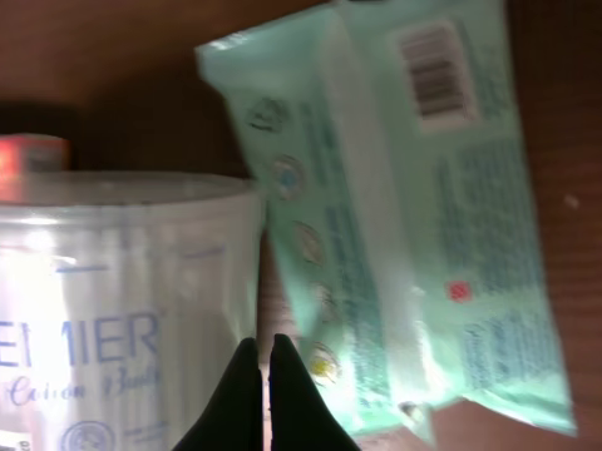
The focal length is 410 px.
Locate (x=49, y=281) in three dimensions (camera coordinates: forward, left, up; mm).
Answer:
(67, 44, -10)

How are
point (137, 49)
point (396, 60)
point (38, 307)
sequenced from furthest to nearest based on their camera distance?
point (137, 49), point (396, 60), point (38, 307)

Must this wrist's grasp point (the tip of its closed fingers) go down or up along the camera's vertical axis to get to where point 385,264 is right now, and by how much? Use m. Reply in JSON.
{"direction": "up", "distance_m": 0.024}

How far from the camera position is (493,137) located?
0.116 m

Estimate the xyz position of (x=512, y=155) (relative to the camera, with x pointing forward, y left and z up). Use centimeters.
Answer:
(11.8, -5.8, 1.9)

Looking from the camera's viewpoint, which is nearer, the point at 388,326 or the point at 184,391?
the point at 184,391

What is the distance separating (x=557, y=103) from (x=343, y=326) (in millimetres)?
91

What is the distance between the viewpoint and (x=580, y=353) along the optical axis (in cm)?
13.8

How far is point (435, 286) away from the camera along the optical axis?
0.384 feet

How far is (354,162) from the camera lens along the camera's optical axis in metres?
0.112

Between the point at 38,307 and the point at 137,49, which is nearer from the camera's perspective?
the point at 38,307

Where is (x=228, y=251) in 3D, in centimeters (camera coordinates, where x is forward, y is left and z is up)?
(8.9, 1.6, -0.6)

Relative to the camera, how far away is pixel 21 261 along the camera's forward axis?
0.066m

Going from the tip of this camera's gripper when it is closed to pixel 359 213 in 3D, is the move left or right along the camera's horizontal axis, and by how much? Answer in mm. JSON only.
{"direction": "right", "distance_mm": 26}

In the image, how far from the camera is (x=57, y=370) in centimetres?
7.0

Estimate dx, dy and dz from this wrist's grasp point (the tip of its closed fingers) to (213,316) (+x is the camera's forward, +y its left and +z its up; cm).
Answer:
(-0.7, 0.9, 1.5)

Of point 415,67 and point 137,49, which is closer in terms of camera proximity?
point 415,67

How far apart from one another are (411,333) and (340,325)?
0.064 ft

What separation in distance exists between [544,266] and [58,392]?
137 millimetres

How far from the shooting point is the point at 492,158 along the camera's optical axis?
11.7 cm

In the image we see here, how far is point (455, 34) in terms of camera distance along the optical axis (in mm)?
111

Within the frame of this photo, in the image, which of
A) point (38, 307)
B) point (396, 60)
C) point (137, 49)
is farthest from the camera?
point (137, 49)

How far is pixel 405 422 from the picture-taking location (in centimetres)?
12.4

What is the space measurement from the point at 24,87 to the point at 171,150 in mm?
61

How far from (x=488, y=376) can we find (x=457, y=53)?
0.090 meters

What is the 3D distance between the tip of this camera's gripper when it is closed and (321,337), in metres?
0.030

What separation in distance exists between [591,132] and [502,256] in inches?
1.83
